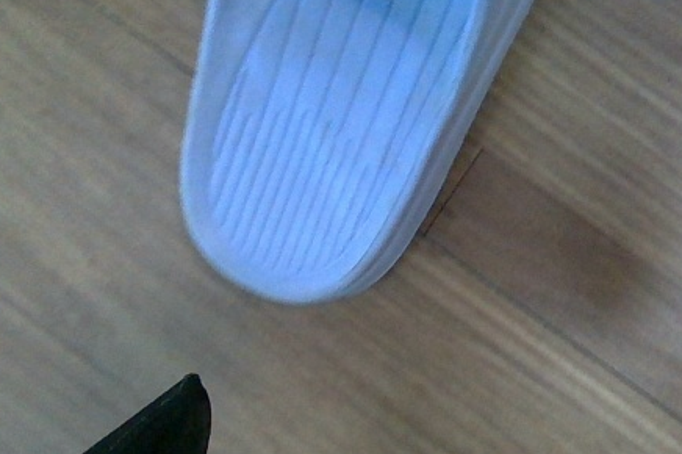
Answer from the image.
> In the image from the wrist camera, what shift lines the gripper up on the white slipper near (368, 3)?
A: left 0.7 inches and up 1.8 inches
B: left 0.7 inches and down 1.8 inches
A: left 0.7 inches and up 1.8 inches
> Quick check: fingertips to the white slipper near (368, 3), along the approach axis, how far?
A: 2.2 inches
B: 1.1 inches
C: 4.2 inches
D: 8.0 inches
C: 4.2 inches
